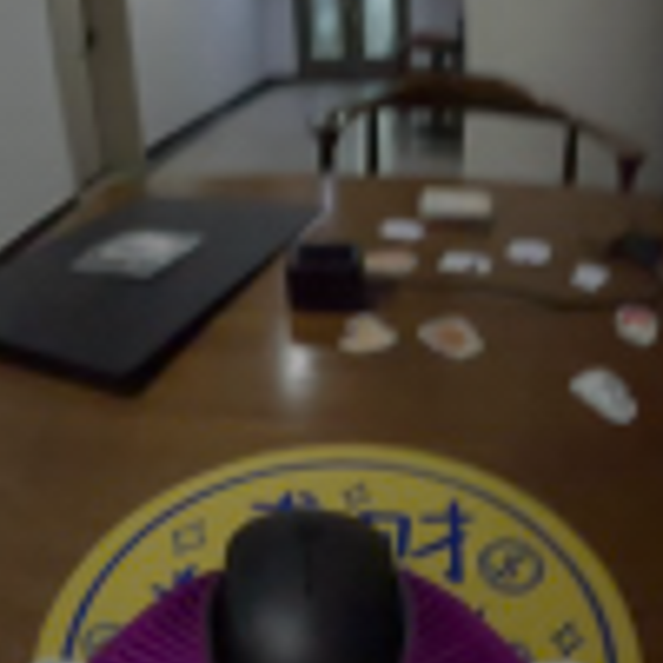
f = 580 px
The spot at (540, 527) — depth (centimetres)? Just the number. 22.6
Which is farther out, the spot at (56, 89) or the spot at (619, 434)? spot at (56, 89)
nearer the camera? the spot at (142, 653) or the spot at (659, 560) spot at (142, 653)
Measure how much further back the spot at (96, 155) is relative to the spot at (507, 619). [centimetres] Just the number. 323.6
